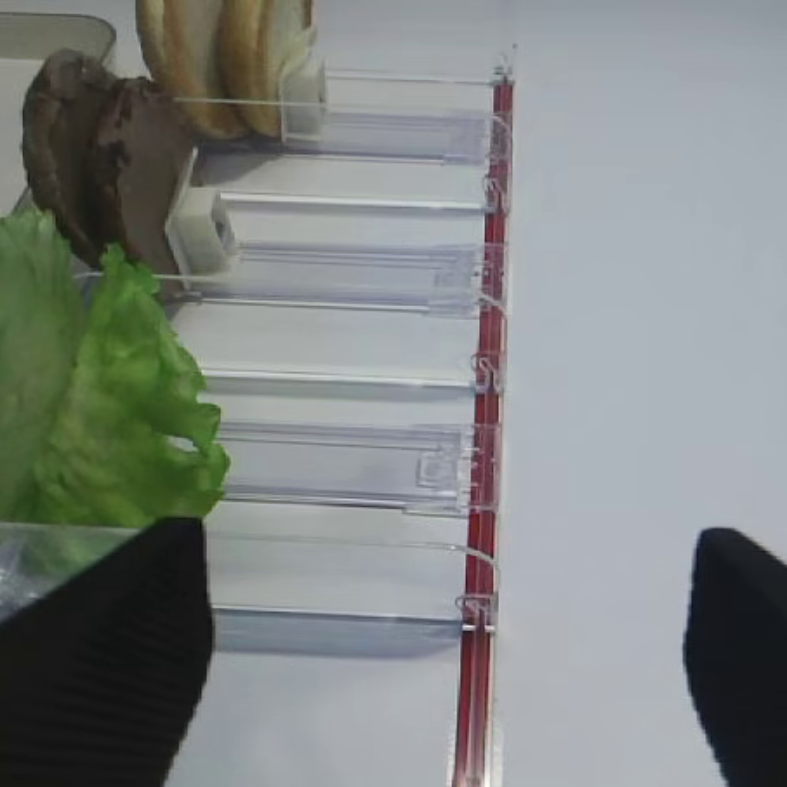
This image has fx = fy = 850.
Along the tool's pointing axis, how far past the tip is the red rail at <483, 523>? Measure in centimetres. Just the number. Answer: 16.7
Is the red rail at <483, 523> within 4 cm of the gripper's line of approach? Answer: no
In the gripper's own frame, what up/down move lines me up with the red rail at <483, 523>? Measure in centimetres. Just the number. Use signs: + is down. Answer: 9.2
